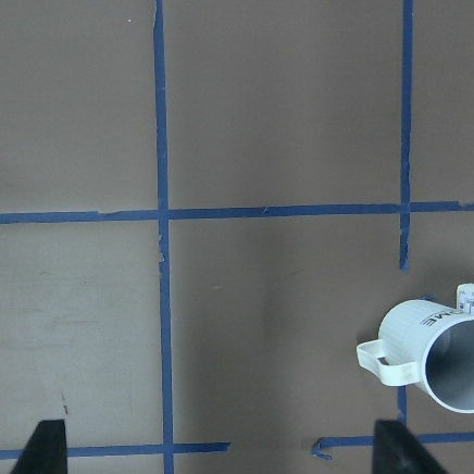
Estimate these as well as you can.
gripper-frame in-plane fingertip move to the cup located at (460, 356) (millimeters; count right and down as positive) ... 261, 81
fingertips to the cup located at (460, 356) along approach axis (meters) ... 0.326
